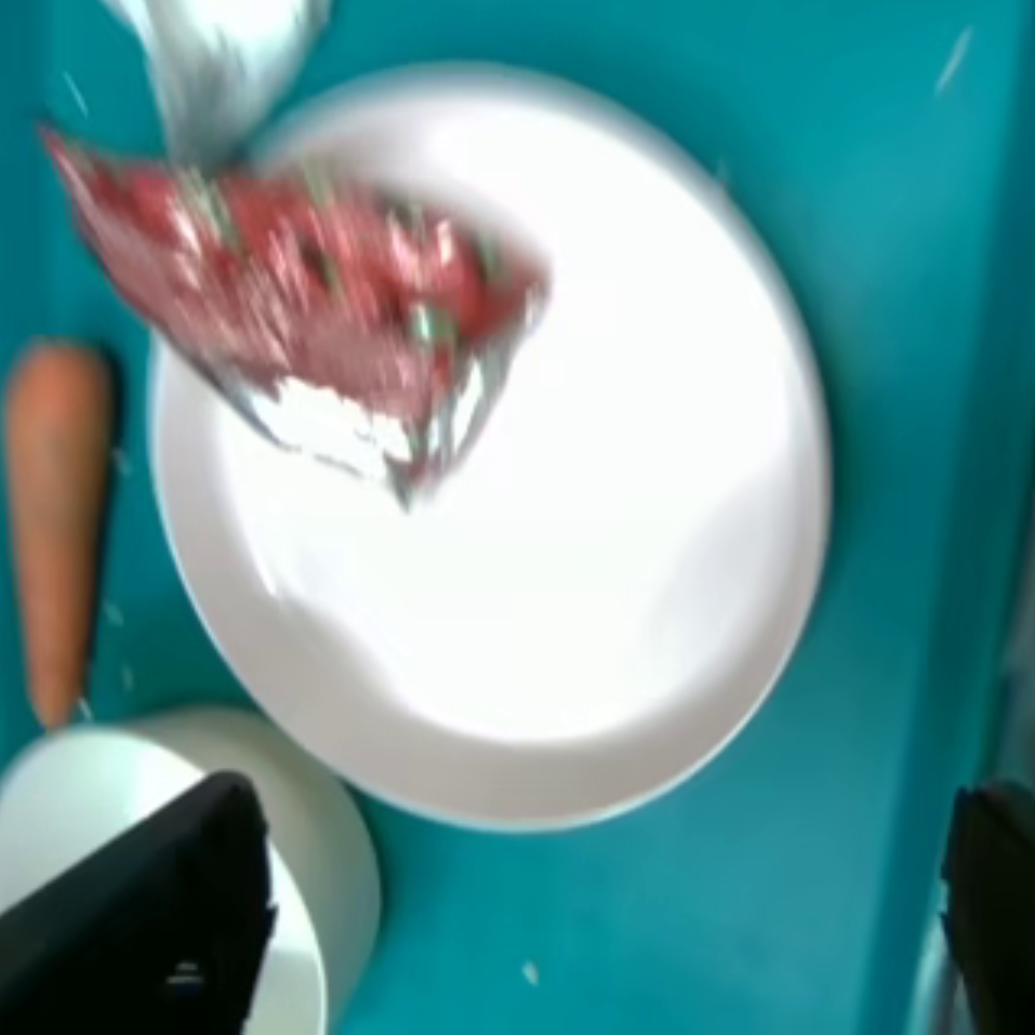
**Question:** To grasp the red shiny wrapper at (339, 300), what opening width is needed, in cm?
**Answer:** 6.0

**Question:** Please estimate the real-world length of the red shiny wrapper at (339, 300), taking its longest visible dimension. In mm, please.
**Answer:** 114

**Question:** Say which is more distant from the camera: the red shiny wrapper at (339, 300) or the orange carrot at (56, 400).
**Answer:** orange carrot

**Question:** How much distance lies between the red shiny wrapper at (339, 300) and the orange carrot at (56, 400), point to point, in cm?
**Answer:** 11.3

